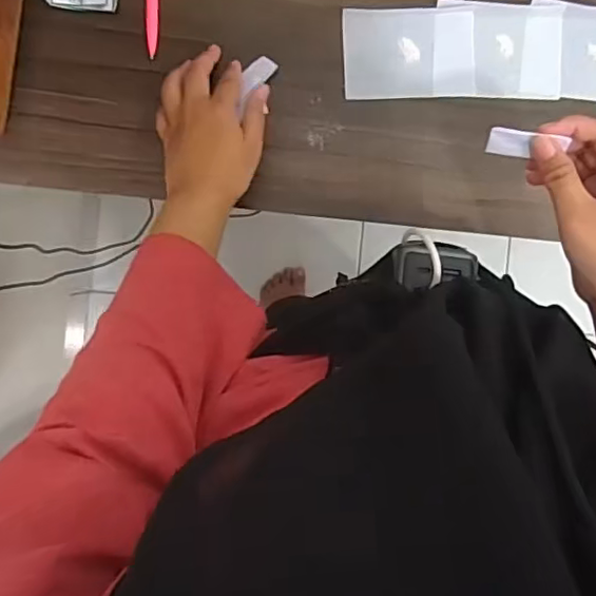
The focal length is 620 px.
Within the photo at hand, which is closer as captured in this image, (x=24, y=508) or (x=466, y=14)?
(x=24, y=508)

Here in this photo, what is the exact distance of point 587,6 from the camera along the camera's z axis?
48.7 cm

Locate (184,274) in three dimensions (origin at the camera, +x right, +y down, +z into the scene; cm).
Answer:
(-6.8, -1.6, 39.7)

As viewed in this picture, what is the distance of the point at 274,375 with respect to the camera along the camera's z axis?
38.5cm

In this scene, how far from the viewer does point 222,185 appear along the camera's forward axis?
0.448m

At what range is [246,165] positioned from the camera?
462mm

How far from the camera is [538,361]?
303 millimetres

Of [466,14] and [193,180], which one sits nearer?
[193,180]

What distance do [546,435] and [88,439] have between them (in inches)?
8.33

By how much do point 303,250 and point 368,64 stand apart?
781 millimetres

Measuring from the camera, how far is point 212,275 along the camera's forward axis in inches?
16.20

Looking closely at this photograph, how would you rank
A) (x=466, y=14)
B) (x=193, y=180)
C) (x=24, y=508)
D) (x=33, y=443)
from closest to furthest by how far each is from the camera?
(x=24, y=508) < (x=33, y=443) < (x=193, y=180) < (x=466, y=14)

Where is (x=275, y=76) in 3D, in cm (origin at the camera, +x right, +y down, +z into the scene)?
(-1.7, -18.2, 50.0)

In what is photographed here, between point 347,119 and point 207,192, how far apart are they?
14.4cm

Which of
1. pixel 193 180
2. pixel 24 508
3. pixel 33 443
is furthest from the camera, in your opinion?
pixel 193 180

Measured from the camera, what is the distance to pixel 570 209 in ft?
1.050

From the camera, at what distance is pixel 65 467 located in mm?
302

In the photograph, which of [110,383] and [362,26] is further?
[362,26]

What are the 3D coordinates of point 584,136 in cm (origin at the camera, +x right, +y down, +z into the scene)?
(15.9, -8.9, 31.9)

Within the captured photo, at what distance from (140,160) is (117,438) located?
26.8cm

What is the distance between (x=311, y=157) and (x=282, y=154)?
0.080 feet

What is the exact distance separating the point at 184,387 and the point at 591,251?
0.772ft

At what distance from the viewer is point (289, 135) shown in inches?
19.92
